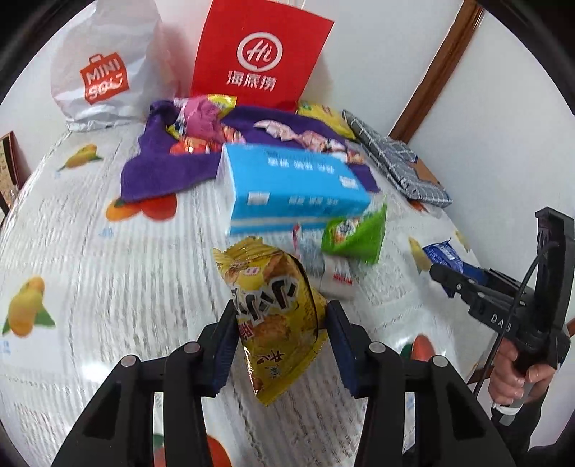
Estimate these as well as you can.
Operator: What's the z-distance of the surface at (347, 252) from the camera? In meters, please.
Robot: about 0.208 meters
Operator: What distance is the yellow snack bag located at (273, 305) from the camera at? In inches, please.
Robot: about 3.7 inches
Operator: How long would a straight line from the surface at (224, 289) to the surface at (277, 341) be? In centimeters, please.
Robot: about 9.1 centimeters
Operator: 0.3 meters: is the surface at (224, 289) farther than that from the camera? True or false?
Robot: false
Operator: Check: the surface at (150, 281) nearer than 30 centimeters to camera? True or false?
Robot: true
